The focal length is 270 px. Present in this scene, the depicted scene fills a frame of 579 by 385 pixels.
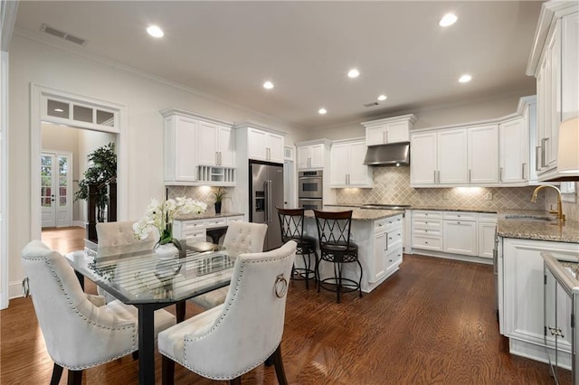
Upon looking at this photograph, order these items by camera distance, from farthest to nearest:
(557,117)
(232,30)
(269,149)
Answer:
(269,149) → (232,30) → (557,117)

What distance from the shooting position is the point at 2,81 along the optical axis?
270 cm

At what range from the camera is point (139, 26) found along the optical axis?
2893 millimetres

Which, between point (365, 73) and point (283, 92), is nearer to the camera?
point (365, 73)

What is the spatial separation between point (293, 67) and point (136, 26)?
1973mm

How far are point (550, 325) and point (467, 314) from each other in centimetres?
92

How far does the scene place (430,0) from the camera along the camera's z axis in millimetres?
2475

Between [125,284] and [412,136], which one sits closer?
[125,284]

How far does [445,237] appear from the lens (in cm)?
489

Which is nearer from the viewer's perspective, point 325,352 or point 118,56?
point 325,352

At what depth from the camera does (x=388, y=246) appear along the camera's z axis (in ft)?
12.1

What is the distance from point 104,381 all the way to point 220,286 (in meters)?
1.04

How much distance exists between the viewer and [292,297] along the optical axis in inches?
124

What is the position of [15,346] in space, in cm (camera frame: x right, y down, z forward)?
(-218, 123, 211)

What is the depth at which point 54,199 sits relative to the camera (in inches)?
326

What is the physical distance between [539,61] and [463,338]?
2.58 meters

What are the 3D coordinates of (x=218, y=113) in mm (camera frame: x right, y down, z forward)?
(-1381, -1539, 5152)

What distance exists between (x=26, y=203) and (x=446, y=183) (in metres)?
6.39

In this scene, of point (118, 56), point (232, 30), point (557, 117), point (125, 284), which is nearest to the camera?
point (125, 284)

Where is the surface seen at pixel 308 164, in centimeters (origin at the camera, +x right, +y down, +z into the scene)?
(50, -73, 682)

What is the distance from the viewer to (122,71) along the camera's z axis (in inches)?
150

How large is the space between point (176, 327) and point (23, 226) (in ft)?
9.58

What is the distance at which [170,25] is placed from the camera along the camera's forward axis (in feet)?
9.40
